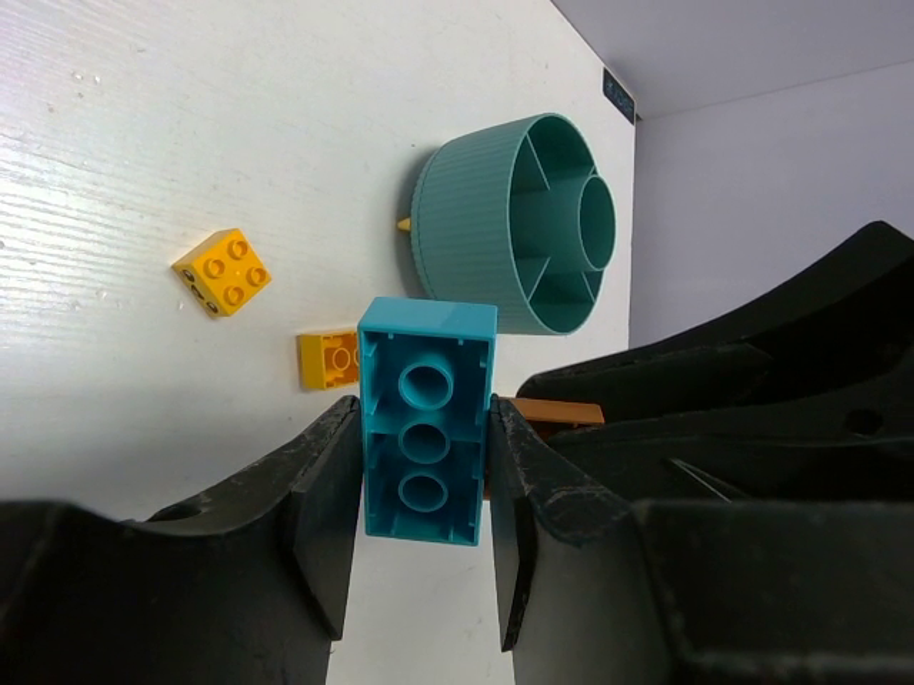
Input: If a scanner read the photo column by column starting from the left, which would it reach first: the cyan lego at (426, 350) or the yellow lego at (223, 271)?
Output: the yellow lego
Input: Moving the cyan lego at (426, 350) only sideways to close the gap with the yellow lego at (223, 271), does it go left or right?
Output: left
